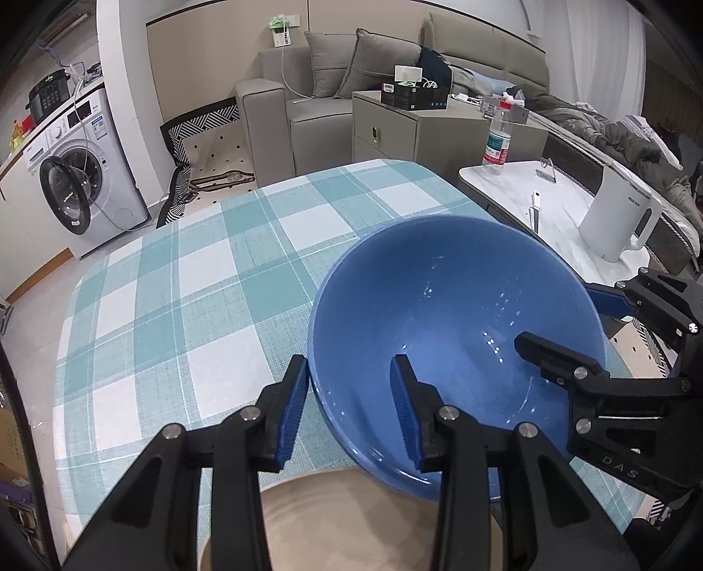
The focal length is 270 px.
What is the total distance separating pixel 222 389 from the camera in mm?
208

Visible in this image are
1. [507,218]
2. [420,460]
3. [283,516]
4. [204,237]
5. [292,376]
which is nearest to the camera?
[420,460]

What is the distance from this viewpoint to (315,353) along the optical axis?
0.121 meters

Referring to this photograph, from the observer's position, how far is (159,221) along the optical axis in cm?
110.3

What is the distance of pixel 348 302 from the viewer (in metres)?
0.159

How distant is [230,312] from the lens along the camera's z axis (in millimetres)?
260

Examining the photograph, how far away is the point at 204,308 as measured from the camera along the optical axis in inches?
10.34

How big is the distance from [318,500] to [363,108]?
1044 millimetres

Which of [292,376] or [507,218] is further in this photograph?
[507,218]

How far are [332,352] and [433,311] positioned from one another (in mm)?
92

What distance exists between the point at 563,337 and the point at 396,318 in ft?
0.397

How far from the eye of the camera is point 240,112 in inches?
36.94

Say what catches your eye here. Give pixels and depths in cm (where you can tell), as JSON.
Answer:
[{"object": "checked tablecloth", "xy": [185, 308], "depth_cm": 26.4}, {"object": "kettle", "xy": [620, 224]}, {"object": "beige plate", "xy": [352, 518], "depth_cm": 13.6}, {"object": "sofa", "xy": [317, 88], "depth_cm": 126.5}, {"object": "low white side table", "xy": [563, 207], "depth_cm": 57.8}, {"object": "grey cabinet", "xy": [418, 128], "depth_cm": 60.4}]

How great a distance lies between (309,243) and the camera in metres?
0.324

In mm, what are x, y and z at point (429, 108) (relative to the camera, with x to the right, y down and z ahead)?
(232, -539, 634)

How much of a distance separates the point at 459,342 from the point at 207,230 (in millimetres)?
356

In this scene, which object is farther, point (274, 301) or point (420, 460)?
point (274, 301)

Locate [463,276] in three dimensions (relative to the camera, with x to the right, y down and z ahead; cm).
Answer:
(8.2, -1.2, 18.3)
